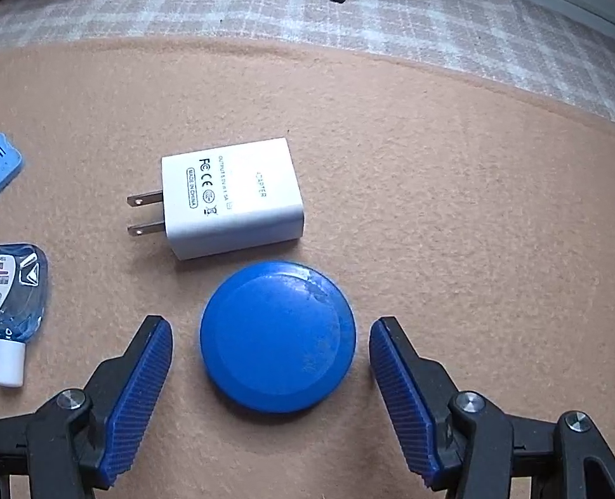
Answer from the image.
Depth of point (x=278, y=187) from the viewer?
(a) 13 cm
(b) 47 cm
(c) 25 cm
(a) 13 cm

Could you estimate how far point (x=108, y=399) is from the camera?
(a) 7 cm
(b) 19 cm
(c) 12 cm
(a) 7 cm

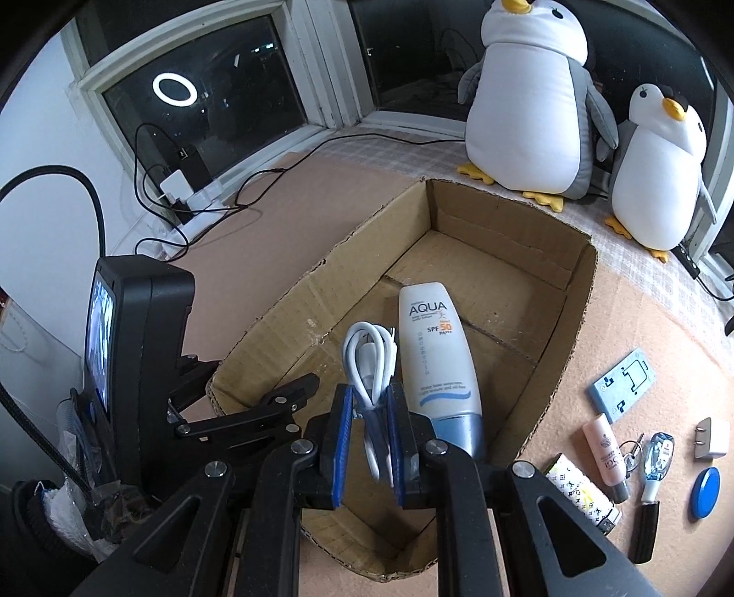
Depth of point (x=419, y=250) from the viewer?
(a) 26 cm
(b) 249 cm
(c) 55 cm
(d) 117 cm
(a) 26 cm

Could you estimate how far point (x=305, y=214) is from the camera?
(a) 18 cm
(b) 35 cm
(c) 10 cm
(b) 35 cm

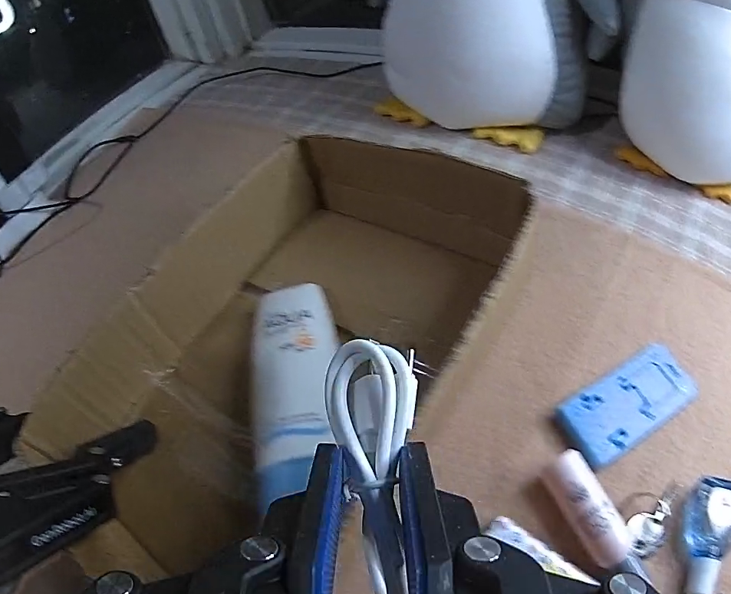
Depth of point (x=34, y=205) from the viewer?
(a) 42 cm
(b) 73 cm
(a) 42 cm

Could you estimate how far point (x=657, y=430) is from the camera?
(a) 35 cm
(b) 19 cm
(b) 19 cm

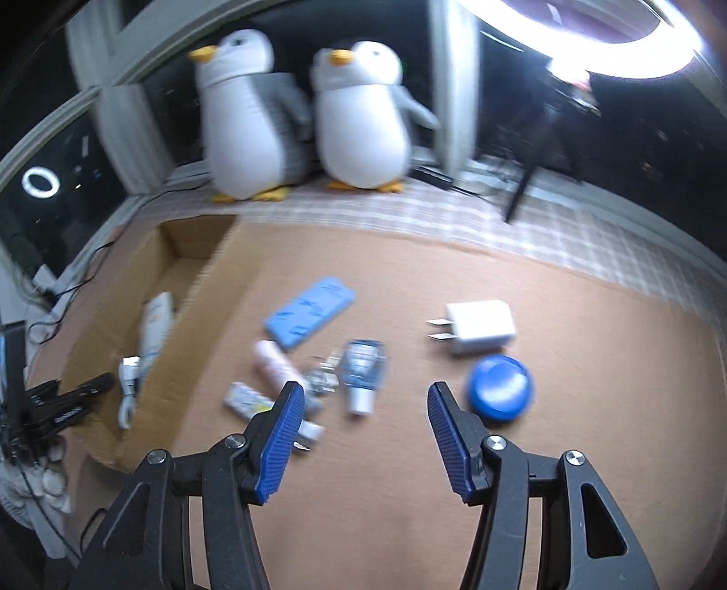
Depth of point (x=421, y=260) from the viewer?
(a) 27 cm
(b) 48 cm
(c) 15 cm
(a) 27 cm

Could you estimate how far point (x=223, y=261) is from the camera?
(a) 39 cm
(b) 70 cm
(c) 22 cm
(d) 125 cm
(c) 22 cm

